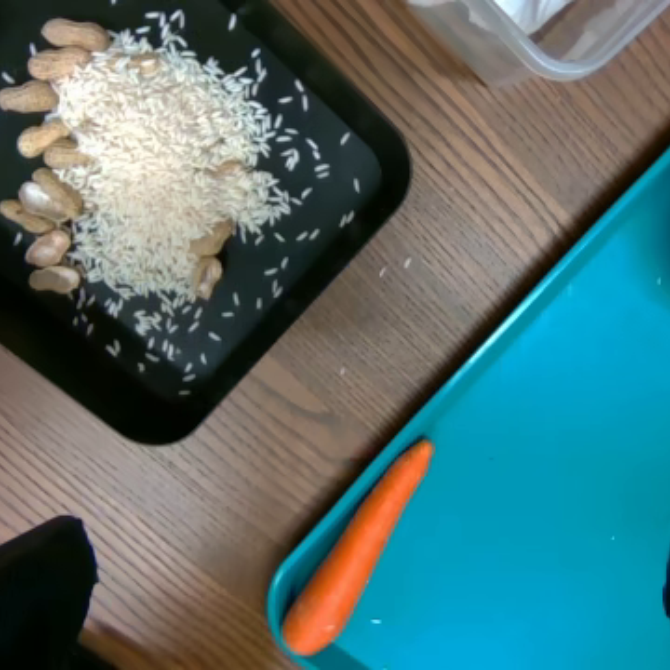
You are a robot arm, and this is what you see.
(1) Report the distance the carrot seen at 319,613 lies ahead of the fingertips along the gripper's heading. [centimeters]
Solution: 15 cm.
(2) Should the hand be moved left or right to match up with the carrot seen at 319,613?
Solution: Left.
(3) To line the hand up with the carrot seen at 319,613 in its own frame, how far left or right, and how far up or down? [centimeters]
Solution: 3 cm to the left, 20 cm down.
